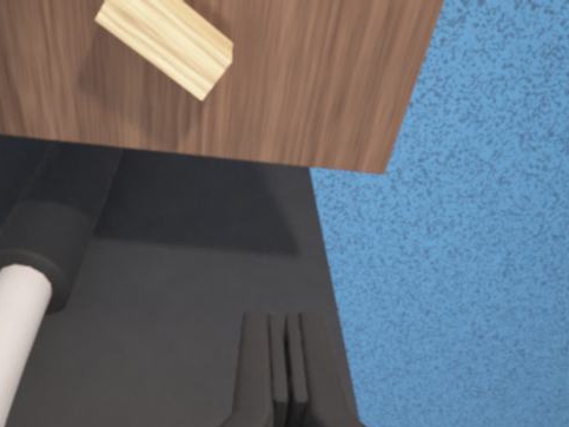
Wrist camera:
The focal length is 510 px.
Compared with the fingertips, the block sits off to the side by 0.05 m left.
In this image, the spot at (401, 50) sits on the gripper's right.
Measured from the fingertips, the spot at (376, 60) is 0.34 m away.
The gripper's remaining advance to be level with the block is 0.29 m.
